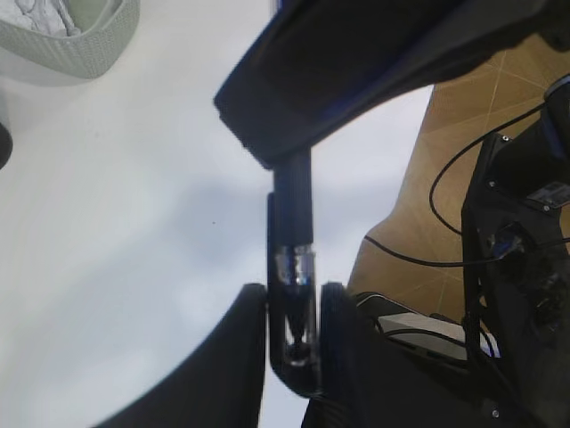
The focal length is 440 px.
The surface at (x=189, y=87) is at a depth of 566mm.
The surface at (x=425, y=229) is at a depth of 1476mm.
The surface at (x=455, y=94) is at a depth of 1663mm.
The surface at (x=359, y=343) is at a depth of 86mm.
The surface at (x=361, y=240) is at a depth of 522mm.
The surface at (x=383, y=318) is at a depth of 1213mm.
